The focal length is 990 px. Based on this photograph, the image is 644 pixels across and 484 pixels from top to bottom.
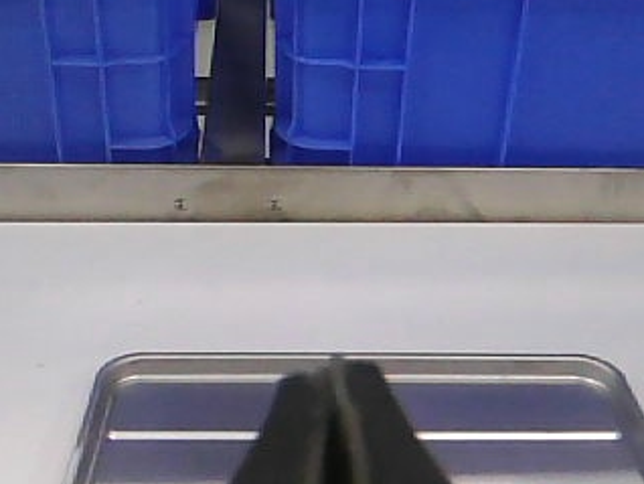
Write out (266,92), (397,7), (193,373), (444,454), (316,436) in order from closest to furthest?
(316,436) → (444,454) → (193,373) → (397,7) → (266,92)

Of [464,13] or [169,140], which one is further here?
[169,140]

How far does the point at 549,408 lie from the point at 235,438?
0.457 ft

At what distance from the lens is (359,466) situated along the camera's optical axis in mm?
91

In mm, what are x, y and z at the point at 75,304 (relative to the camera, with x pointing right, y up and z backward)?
(-128, -32, -521)

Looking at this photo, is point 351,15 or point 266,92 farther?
point 266,92

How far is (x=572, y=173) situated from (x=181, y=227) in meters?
0.24

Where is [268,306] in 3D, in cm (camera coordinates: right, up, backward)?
(-2.8, -3.4, -52.4)

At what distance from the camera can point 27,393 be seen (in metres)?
0.45

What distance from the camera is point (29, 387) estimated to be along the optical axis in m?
0.46

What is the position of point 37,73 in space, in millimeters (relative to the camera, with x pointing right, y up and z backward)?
(-163, 96, -565)

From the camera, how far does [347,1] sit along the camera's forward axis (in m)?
0.55

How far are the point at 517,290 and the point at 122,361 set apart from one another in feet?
0.71

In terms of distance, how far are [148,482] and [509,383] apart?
17.0 centimetres

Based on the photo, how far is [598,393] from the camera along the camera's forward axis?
459mm

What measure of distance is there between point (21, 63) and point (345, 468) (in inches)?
20.27

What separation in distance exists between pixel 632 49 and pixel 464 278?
16.5cm

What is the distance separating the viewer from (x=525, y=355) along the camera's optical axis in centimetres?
47.6

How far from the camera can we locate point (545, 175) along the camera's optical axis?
23.96 inches

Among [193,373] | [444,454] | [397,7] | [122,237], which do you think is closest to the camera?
[444,454]

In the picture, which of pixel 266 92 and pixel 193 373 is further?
pixel 266 92

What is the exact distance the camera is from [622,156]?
2.019 feet

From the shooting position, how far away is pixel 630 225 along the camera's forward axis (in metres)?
0.62
